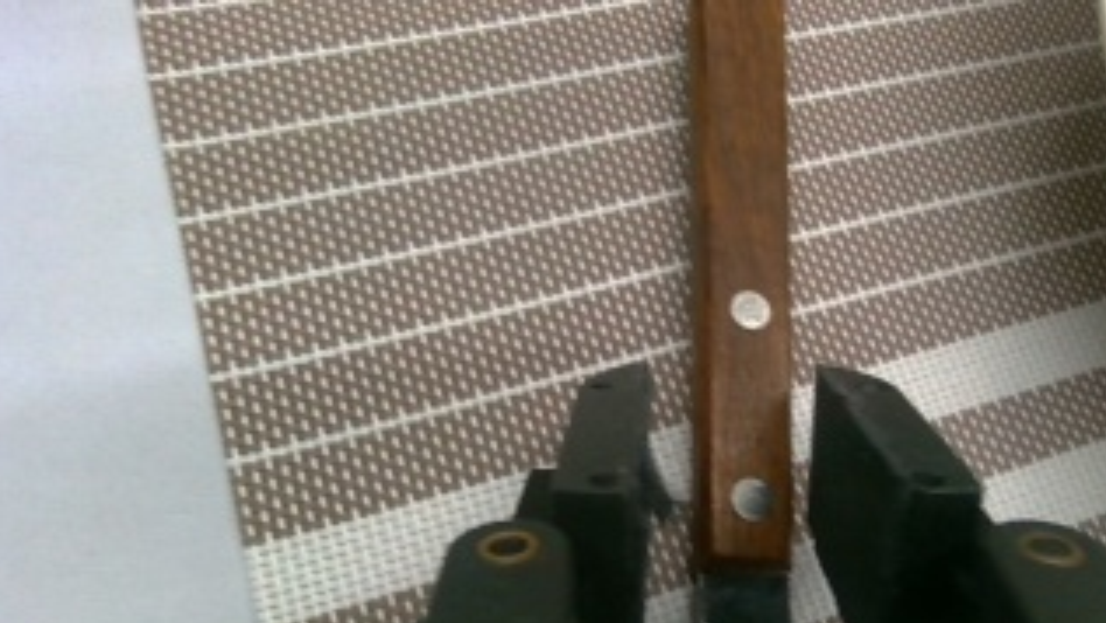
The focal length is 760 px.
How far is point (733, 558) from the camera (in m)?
0.09
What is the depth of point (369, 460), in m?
0.11
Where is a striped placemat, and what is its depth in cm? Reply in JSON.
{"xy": [425, 148], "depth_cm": 12.4}
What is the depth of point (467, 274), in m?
0.12
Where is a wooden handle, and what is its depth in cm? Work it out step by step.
Position in the image: (743, 484)
Opposite edges: (699, 285), (786, 284)
Size in pixels = √((786 − 699)² + (285 − 284)²) = 87 px
True size ≈ 1.1 cm
Depth = focal length × true size ÷ size in pixels = 760 × 1.1 ÷ 87 = 9.6 cm
